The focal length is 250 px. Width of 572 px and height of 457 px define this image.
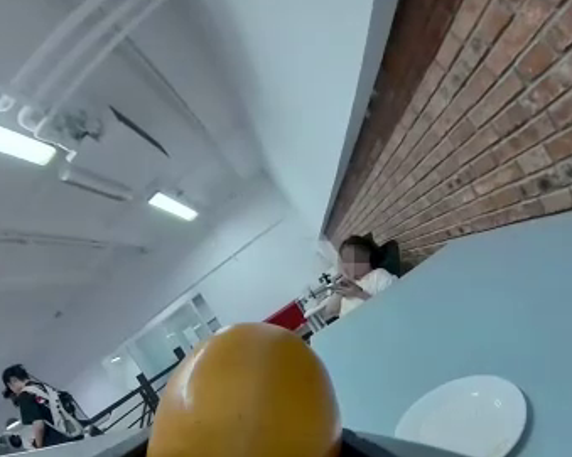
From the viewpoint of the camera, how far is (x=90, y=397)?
393.7 cm

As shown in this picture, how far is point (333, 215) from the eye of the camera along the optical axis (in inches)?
124.03

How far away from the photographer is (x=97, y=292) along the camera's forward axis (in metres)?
4.515

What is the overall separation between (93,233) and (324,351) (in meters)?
3.917

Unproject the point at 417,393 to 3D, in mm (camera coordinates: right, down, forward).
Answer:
(212, 235, 318)

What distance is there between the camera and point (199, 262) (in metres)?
4.633

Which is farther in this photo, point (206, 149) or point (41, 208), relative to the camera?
point (206, 149)

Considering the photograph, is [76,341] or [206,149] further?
[76,341]

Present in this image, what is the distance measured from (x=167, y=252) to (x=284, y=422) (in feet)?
17.068

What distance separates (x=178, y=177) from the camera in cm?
350.1

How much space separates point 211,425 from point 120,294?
5846 mm

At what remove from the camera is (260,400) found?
0.067 m

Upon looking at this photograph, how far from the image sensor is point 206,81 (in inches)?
95.89

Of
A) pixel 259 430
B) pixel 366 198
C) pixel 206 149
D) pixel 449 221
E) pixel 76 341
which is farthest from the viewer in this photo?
pixel 76 341

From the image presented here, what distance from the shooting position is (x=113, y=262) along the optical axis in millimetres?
4305

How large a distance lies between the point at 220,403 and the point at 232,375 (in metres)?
0.011

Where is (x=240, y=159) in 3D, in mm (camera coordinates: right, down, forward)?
(-688, -1100, 4067)

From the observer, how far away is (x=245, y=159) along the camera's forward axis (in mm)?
4155

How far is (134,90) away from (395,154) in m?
2.243

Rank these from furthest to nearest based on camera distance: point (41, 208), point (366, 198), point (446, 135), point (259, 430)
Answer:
point (41, 208), point (366, 198), point (446, 135), point (259, 430)

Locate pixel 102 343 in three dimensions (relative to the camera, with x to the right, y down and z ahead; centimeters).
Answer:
(-409.5, 235.1, 435.4)
